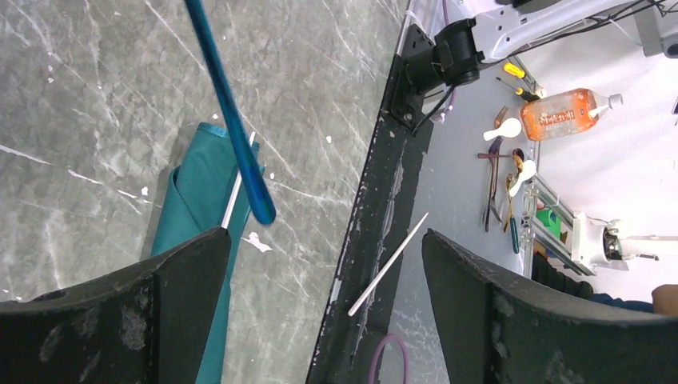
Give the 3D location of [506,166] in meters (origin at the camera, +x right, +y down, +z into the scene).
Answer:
(0.393, -0.064, 0.801)

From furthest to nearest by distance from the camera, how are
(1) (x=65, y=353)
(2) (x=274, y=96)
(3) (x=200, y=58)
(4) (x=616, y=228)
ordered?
(4) (x=616, y=228) > (2) (x=274, y=96) > (3) (x=200, y=58) > (1) (x=65, y=353)

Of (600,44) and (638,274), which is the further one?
(638,274)

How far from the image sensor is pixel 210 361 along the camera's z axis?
333 millimetres

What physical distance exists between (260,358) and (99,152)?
0.901 ft

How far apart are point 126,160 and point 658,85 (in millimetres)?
1466

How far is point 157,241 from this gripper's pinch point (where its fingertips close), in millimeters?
244

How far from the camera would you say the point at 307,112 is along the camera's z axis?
0.470m

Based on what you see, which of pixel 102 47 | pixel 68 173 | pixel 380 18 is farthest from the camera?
pixel 380 18

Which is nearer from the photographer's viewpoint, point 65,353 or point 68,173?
point 65,353

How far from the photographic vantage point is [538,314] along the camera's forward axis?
0.064 metres

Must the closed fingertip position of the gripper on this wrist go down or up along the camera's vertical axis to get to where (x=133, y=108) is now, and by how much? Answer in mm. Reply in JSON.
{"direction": "up", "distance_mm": 102}

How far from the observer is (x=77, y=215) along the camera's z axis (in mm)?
303

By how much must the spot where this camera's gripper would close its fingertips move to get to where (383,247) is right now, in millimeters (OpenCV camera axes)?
(75, 64, 377)

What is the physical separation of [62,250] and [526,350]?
14.05 inches

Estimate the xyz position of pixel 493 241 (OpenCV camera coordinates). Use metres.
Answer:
(0.332, 0.100, 0.734)

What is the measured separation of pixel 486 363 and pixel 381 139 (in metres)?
0.486

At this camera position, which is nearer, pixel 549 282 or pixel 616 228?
pixel 616 228

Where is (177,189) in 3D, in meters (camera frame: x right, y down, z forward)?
(-0.157, -0.005, 0.336)

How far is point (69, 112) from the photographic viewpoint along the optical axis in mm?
307

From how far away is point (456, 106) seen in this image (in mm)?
699

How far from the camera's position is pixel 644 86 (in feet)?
3.617

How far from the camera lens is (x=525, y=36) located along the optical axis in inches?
17.33

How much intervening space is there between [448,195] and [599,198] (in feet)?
5.347

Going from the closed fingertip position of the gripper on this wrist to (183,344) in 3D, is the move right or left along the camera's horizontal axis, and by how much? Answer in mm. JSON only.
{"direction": "left", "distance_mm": 42}

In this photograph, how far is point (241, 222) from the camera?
377 millimetres

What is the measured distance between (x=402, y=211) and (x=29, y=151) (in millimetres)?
461
